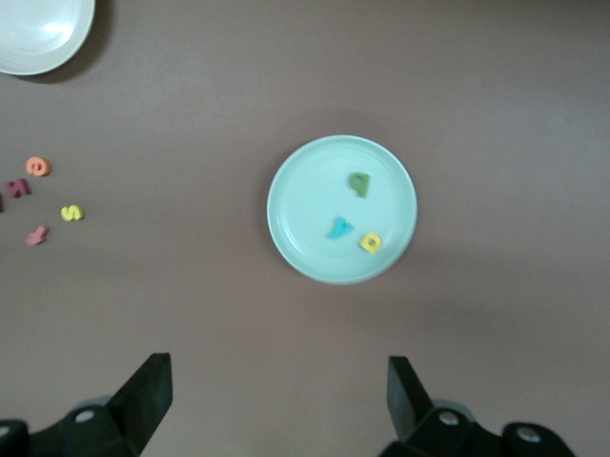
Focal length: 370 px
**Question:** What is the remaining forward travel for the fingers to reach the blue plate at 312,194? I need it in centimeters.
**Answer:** 35.2 centimeters.

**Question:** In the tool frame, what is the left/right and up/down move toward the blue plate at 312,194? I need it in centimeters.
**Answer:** Right 2.1 centimeters / up 6.8 centimeters.

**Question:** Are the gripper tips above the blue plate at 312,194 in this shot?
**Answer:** No.

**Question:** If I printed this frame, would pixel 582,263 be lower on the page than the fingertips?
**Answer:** No.

